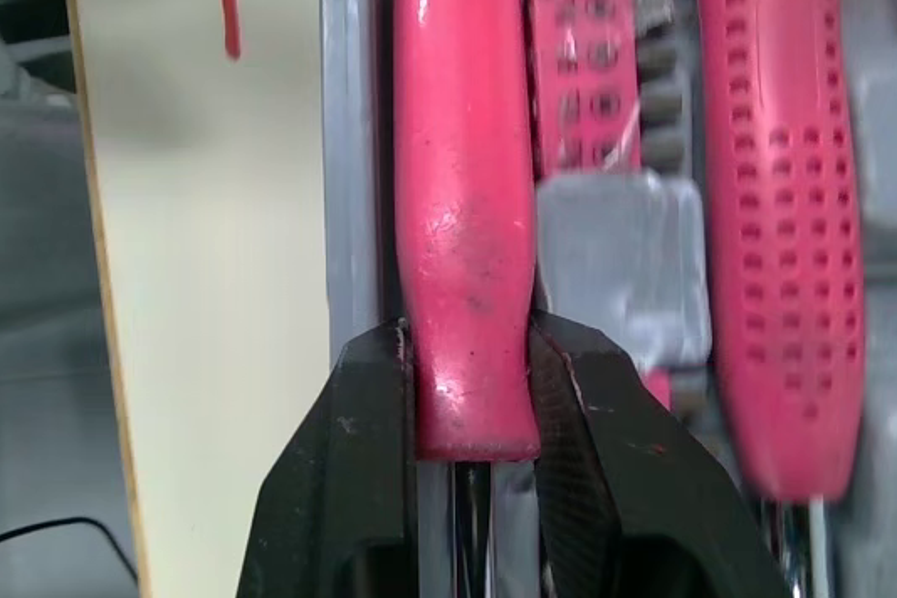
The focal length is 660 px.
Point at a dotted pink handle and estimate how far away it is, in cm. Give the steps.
Location: (776, 182)
Edge pixels: (706, 193), (855, 186)
Apparent span = sqrt((855 - 706)**2 + (193 - 186)**2) = 149 px
Real span ~ 2.2 cm
Depth = focal length * real span / apparent span = 660 * 2.2 / 149 = 9.7 cm
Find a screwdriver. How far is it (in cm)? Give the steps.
Location: (461, 182)
Edge pixels: (405, 296), (529, 294)
Apparent span = sqrt((529 - 405)**2 + (296 - 294)**2) = 124 px
Real span ~ 1.8 cm
Depth = focal length * real span / apparent span = 660 * 1.8 / 124 = 9.6 cm
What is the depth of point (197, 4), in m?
0.133
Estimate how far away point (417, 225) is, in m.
0.093
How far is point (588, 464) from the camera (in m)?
0.064
